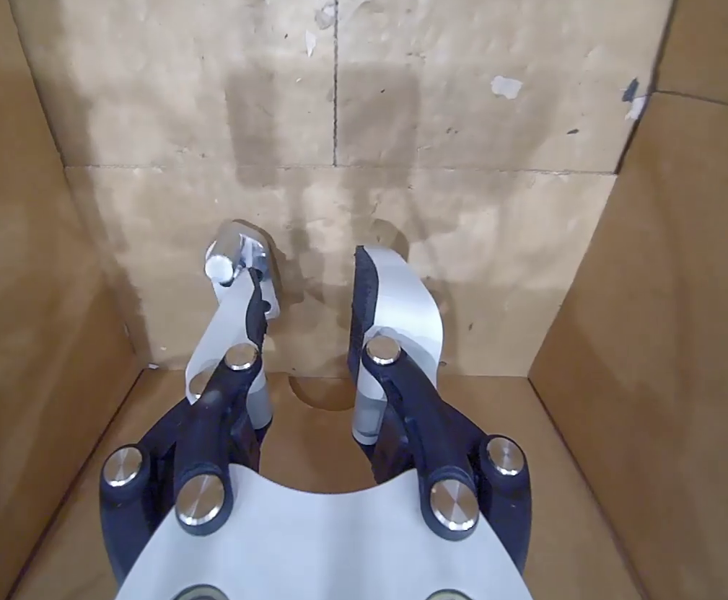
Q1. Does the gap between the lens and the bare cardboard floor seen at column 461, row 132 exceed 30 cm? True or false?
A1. False

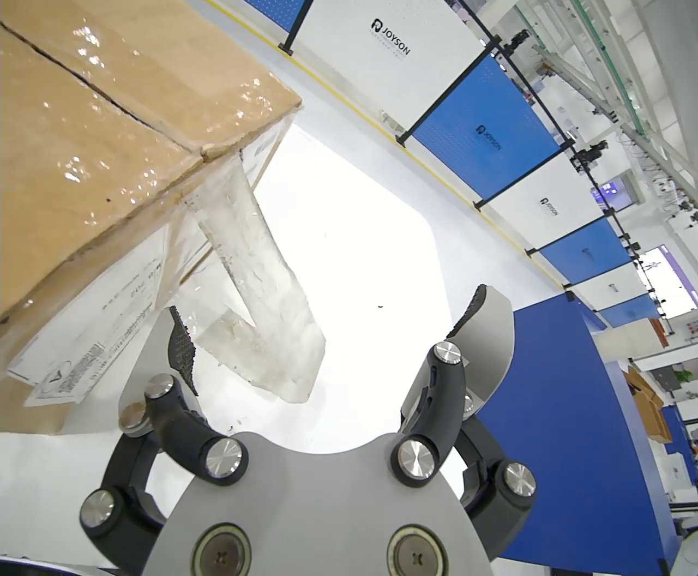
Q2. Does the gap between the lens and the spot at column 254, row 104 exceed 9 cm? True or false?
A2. True

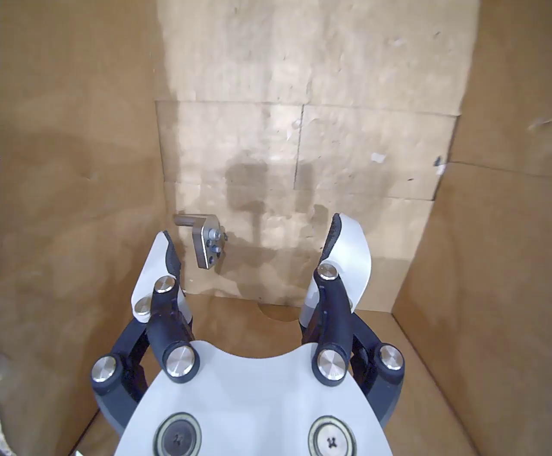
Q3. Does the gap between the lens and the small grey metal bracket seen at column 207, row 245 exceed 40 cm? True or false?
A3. False

